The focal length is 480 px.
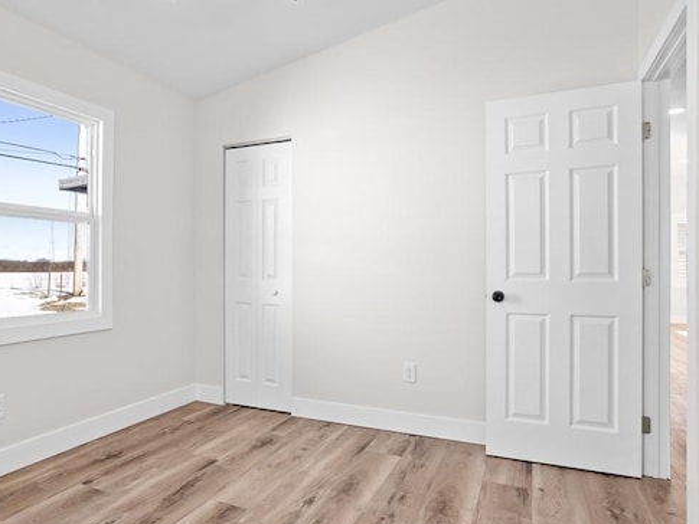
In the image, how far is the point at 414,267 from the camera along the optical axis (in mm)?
3245

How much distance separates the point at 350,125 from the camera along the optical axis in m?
3.45

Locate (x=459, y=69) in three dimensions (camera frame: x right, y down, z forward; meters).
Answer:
(0.70, -1.24, 3.17)

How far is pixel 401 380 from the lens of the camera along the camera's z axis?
3.27 m

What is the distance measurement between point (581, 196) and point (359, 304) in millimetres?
1534

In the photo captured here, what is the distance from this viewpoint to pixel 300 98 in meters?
3.62

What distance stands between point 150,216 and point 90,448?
1.64 metres

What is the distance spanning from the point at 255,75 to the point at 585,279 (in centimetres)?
277

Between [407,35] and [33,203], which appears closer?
[33,203]

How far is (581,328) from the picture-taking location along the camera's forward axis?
2.75 metres

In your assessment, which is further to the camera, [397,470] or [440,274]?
[440,274]

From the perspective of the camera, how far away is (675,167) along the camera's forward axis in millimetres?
8012

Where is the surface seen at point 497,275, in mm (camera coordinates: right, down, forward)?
(885, 84, 2926)

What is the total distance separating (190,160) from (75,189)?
1084 mm

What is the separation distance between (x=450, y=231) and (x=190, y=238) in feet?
6.98

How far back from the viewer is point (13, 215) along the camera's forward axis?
2.61m

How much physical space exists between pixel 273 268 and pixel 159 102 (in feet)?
5.03

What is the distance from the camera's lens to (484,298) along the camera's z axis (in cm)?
306

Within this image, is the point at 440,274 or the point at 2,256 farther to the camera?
the point at 440,274

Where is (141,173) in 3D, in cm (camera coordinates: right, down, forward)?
(-152, -65, 342)

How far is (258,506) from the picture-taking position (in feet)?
7.19
